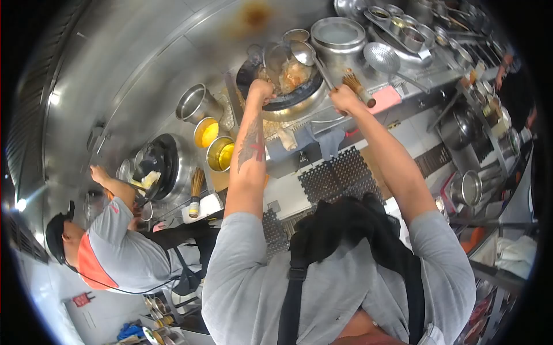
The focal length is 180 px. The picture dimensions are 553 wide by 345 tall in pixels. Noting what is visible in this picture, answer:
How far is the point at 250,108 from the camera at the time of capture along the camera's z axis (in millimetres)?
413

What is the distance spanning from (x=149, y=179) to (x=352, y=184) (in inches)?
60.79

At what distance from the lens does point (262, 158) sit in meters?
0.406

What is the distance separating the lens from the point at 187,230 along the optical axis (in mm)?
843

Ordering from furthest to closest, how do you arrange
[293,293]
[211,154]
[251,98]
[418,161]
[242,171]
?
1. [418,161]
2. [211,154]
3. [251,98]
4. [242,171]
5. [293,293]

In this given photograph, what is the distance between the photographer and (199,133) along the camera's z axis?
0.871 metres

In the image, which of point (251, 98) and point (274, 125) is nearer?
point (251, 98)

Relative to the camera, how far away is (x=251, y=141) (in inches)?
15.53

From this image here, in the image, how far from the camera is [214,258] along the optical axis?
0.253m

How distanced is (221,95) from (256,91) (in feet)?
2.299

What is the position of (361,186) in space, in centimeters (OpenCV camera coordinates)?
(71.7, 6.6, 134.6)

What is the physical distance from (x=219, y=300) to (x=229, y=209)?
0.186 metres

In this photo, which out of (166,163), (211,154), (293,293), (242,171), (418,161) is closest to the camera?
(293,293)

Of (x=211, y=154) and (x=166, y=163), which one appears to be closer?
(x=211, y=154)

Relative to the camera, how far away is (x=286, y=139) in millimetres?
739

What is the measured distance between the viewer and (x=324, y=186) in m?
1.451

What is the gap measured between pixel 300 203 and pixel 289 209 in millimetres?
107

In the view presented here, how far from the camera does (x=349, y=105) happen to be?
39.3 cm

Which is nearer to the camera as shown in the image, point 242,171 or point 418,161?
point 242,171

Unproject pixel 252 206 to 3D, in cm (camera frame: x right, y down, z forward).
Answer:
(-4.7, 5.5, 34.5)

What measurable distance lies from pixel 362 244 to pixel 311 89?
2.432 feet

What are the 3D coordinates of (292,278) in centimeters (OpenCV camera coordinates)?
(2.3, 13.7, 21.2)

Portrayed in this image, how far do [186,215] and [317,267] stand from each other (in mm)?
884
